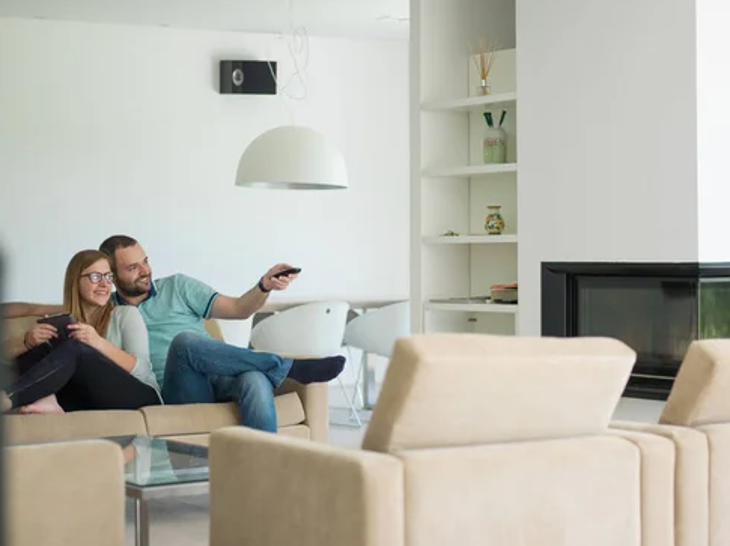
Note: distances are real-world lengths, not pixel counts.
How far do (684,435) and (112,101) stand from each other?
22.9ft

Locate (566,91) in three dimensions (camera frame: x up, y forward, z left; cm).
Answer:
(87, 641, -96)

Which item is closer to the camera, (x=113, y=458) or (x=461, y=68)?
(x=113, y=458)

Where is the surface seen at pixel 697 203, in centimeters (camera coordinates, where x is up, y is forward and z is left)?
(30, 579, -143)

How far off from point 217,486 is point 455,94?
426 centimetres

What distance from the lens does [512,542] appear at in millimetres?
2865

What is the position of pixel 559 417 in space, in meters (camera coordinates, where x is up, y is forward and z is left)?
(-0.32, 2.99, -0.43)

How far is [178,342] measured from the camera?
5.40 metres

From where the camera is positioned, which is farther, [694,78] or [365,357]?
[365,357]

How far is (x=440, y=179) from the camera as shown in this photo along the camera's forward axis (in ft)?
23.4

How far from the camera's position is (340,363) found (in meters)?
5.44

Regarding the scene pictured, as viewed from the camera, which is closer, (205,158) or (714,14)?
(714,14)

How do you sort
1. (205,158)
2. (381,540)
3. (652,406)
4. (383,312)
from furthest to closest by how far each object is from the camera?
(205,158), (383,312), (652,406), (381,540)

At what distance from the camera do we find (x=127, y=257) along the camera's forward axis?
18.2 feet

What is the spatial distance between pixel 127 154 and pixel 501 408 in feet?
22.9

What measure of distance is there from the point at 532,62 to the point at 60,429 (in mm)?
2979

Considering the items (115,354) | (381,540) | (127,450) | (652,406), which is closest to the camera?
(381,540)

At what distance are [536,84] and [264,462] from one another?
155 inches

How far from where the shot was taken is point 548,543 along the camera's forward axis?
9.54ft

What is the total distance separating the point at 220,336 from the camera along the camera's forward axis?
6.29 metres

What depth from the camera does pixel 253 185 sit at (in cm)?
767

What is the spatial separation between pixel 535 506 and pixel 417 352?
457 millimetres

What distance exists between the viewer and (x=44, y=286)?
930cm
